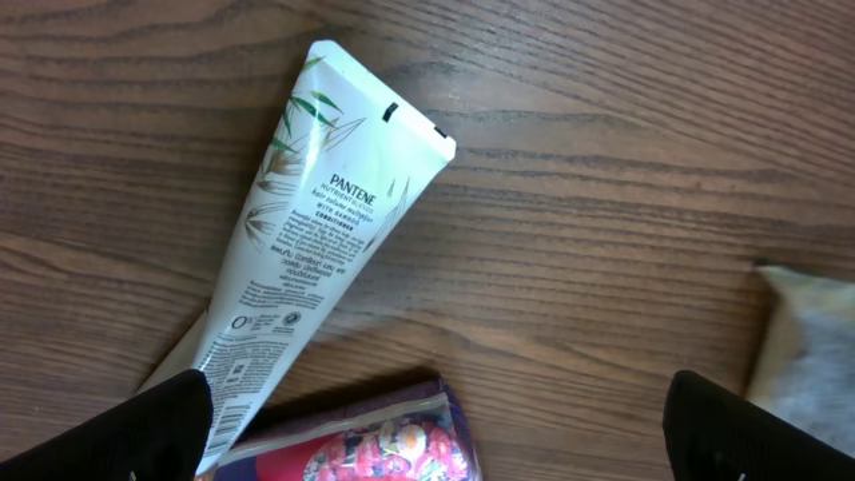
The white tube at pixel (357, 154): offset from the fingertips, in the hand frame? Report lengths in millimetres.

27 to the left, then 29 up, then 93 forward

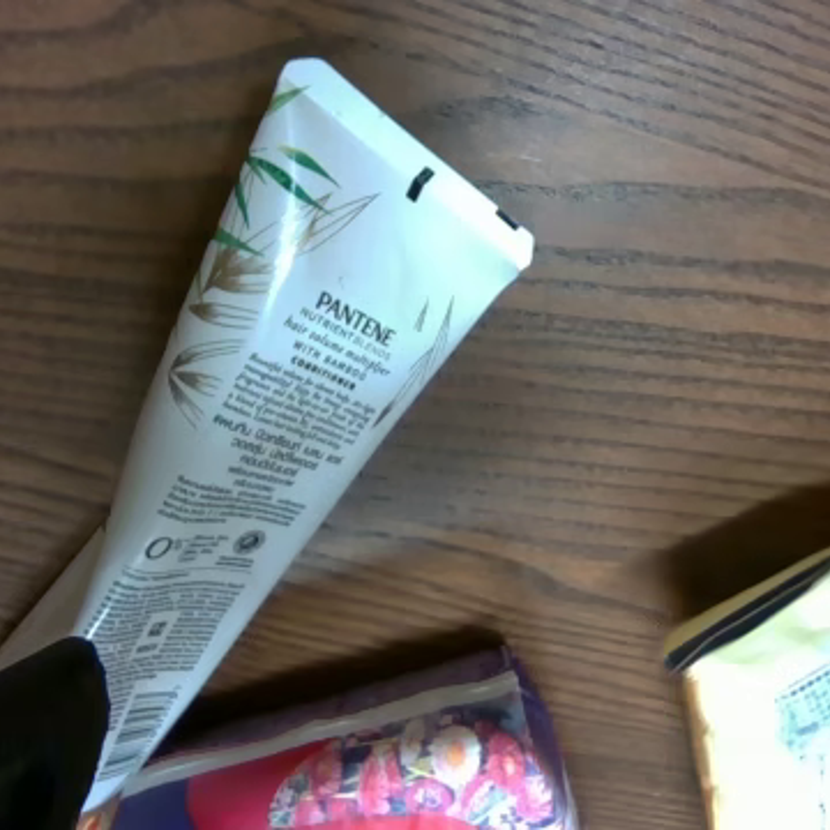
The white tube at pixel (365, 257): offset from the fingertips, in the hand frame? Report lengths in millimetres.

26 to the left, then 31 up, then 94 forward

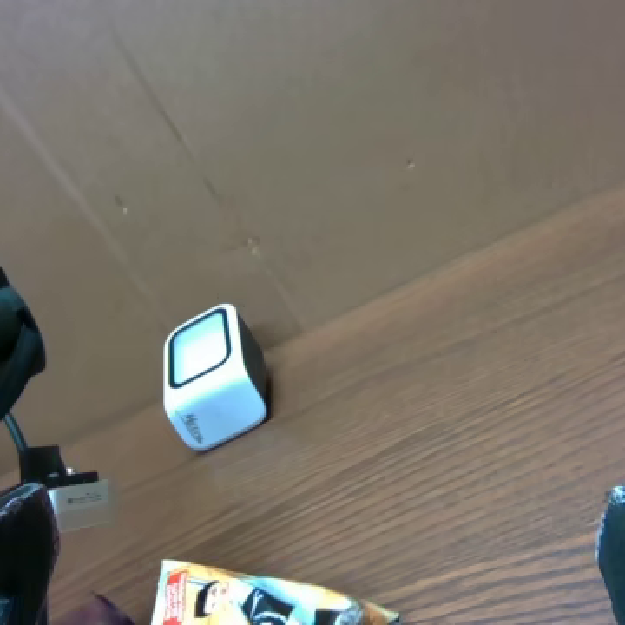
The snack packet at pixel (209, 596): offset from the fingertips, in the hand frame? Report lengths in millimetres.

59 to the left, then 177 down, then 125 forward

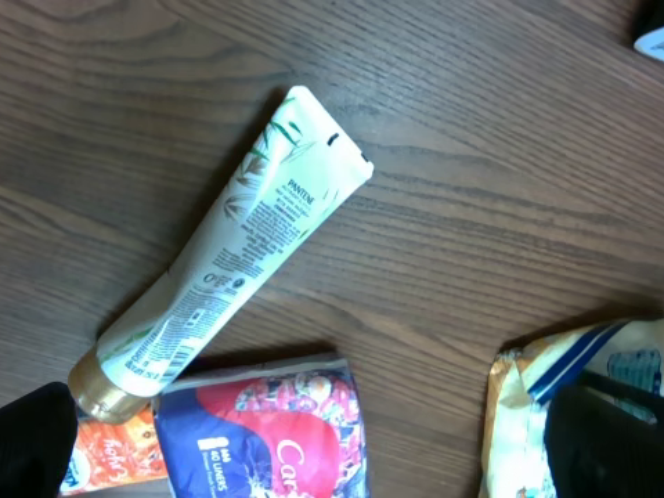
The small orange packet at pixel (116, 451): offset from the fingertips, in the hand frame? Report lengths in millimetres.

117 to the left, then 166 down, then 126 forward

